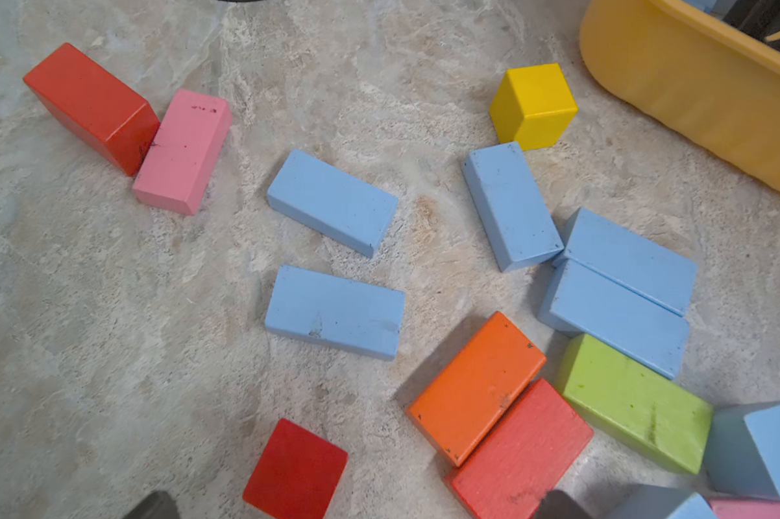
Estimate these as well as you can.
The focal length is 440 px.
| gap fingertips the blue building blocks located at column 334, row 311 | 3.9 inches |
